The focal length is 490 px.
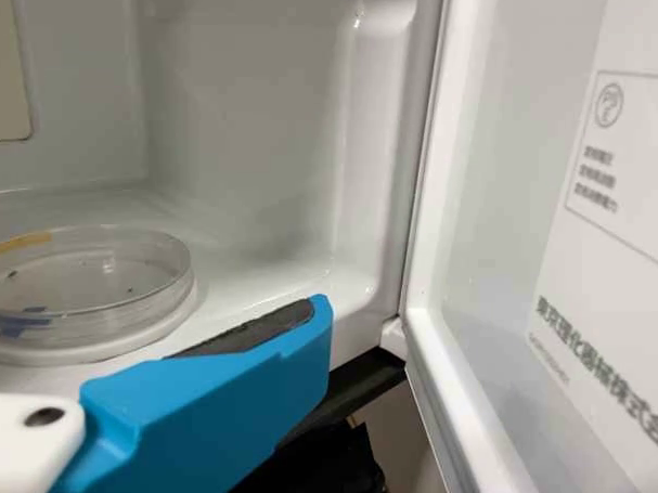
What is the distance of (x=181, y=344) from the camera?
0.604 ft

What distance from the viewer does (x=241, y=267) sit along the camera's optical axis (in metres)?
0.248

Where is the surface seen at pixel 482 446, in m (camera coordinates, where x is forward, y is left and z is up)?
(0.149, -0.046, -0.060)

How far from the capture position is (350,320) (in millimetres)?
223

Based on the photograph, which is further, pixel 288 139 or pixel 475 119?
pixel 288 139

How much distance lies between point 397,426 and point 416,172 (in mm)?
129

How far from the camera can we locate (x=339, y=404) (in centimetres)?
22.1

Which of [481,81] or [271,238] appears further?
[271,238]

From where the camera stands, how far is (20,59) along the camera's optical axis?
0.963ft

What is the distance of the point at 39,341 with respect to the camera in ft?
0.555

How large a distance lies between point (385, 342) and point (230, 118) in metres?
0.157

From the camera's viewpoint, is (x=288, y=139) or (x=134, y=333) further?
(x=288, y=139)

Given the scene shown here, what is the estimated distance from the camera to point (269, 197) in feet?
0.903

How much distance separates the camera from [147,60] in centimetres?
32.9

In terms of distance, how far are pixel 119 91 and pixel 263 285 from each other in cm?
19.8

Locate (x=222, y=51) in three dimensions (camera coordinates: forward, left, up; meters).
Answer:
(0.280, 0.061, 0.112)

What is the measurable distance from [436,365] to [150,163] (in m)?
0.269

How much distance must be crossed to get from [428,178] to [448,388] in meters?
0.083

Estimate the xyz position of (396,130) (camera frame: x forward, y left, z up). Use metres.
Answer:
(0.208, -0.029, 0.049)

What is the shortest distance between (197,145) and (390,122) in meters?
0.154

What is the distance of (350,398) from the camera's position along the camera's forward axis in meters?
0.225
